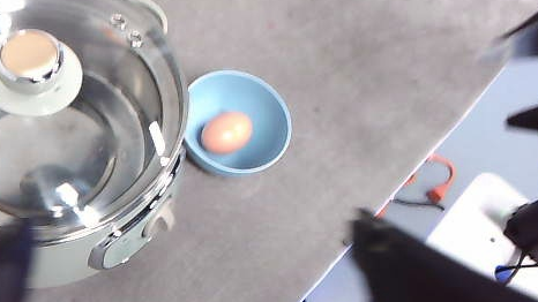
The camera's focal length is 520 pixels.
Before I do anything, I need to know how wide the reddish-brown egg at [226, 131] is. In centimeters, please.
5.3 centimeters
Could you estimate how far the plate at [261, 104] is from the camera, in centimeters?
56.4 centimeters
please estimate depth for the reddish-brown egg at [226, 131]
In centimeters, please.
53.9 centimeters
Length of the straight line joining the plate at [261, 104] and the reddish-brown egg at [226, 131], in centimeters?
5.5 centimeters
